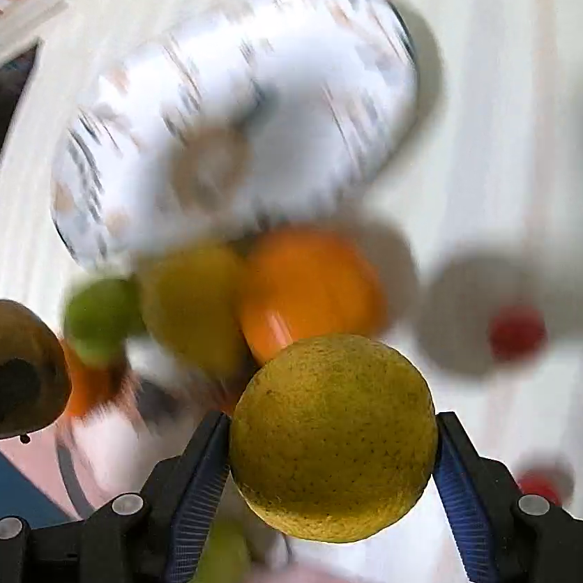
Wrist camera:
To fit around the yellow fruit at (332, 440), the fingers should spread 5 cm.
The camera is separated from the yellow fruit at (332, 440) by 8 cm.
